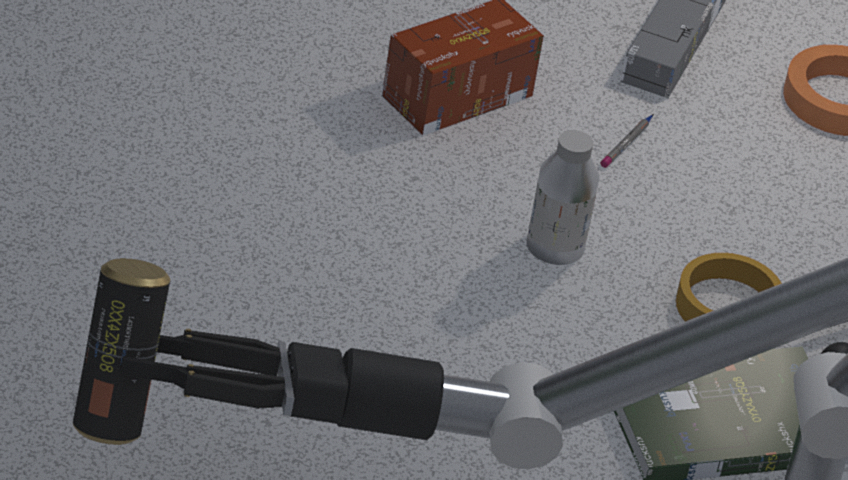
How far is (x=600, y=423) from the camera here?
2.66 metres

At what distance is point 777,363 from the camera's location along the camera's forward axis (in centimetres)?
271.4

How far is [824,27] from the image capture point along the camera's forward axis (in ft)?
10.25

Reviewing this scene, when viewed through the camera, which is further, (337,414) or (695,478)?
(695,478)

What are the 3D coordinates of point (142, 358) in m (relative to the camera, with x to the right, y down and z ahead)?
(-0.211, 0.089, 2.411)

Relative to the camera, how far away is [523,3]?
3.09 metres

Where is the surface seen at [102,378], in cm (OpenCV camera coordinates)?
(-24.1, 10.4, 241.1)

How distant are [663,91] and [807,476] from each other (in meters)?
0.60

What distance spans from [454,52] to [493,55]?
0.121 feet

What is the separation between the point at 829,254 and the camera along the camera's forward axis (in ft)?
9.39

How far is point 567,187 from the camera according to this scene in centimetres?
275.2

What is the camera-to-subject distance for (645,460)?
2.61 m

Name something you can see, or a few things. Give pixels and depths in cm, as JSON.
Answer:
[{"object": "bottle", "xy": [564, 201], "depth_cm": 275.9}, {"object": "can", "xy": [116, 338], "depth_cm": 240.1}]

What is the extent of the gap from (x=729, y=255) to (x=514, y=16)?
0.32m

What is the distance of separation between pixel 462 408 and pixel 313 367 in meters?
0.12

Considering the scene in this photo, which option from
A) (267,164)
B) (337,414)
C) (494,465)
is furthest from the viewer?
(267,164)

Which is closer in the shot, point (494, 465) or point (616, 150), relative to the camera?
point (494, 465)

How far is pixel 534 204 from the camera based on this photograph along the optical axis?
9.152 ft
